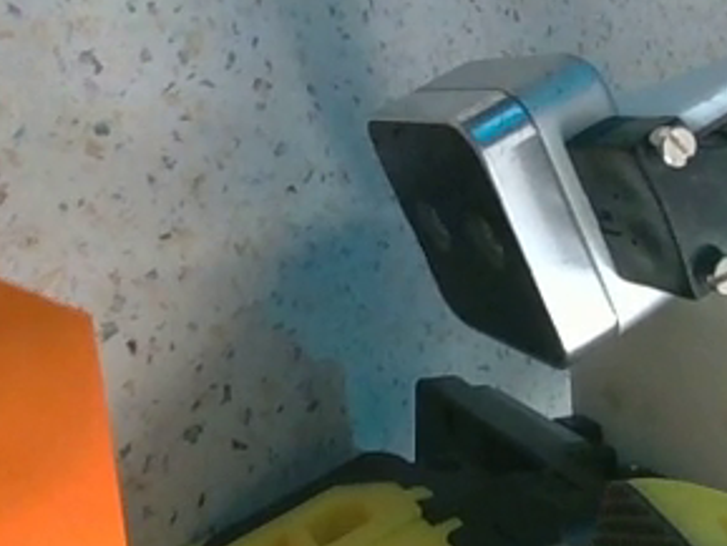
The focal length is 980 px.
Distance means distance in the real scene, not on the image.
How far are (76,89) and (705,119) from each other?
0.298ft

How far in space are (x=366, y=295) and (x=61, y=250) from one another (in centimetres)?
7.8

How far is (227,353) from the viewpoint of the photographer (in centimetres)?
17.6

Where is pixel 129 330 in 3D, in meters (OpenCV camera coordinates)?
(-0.038, 0.009, 0.158)

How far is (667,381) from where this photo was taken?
0.159m

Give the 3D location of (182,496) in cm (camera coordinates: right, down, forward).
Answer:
(-3.1, 3.8, 16.9)

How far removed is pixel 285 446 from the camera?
19.0 centimetres

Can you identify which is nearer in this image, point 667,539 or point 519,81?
point 667,539

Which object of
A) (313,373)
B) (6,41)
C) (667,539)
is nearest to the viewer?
(667,539)

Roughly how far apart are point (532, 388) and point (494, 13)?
0.099 m

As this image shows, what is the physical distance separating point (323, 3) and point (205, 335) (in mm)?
71

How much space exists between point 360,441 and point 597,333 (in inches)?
3.02

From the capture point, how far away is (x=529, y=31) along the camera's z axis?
0.863 feet

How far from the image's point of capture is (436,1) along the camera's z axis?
22.7cm

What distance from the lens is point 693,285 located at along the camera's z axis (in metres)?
0.130

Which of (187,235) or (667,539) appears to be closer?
(667,539)

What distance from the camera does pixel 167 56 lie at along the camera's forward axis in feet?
0.529

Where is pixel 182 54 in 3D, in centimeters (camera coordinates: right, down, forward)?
(-3.1, -3.8, 16.4)

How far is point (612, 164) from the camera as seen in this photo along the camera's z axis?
0.130m

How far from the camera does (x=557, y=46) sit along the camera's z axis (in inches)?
10.90

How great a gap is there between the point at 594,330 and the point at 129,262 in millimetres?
72

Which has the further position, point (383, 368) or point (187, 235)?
point (383, 368)

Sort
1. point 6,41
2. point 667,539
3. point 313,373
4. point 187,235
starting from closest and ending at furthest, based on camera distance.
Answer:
point 667,539 → point 6,41 → point 187,235 → point 313,373
